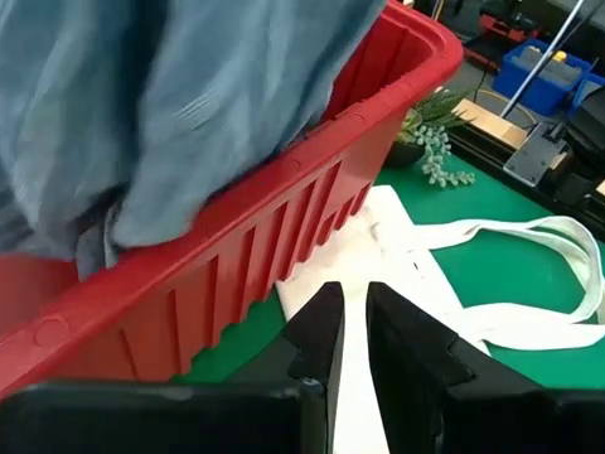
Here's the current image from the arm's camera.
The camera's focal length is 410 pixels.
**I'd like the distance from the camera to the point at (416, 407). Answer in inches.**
Maybe 2.6 inches.

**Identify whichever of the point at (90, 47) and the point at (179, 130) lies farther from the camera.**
The point at (179, 130) lies farther out.

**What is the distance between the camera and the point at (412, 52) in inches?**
Roughly 14.6 inches.

